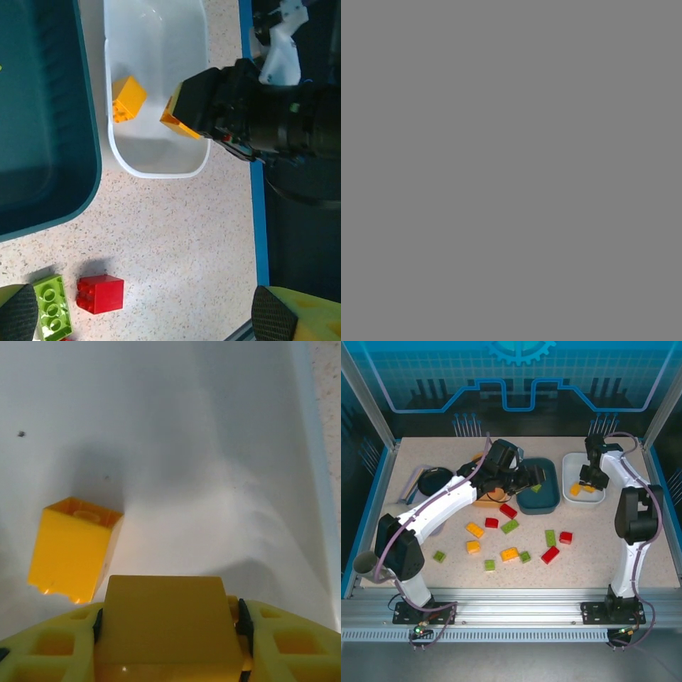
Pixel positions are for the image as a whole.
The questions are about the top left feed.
Prompt: Tell me whether the jaws would still fall short of the teal tub located at (6, 205) once pushed 8.5 cm along their axis. Answer in JSON.
Response: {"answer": true}

Prompt: Is the teal tub located at (6, 205) on the left or right of the gripper as seen in the photo? Answer in JSON.
Response: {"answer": "left"}

